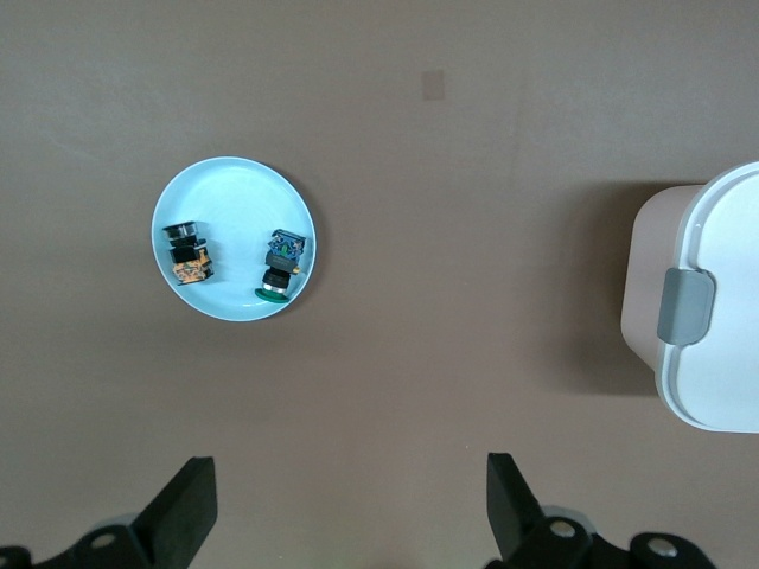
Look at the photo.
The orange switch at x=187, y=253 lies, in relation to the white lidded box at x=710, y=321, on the left side of it in the image.
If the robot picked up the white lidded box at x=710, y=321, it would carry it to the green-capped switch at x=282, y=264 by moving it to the left in the frame.
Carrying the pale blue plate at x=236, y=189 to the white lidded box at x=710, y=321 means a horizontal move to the right in the frame.
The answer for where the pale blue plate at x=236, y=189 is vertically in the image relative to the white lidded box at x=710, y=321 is up.
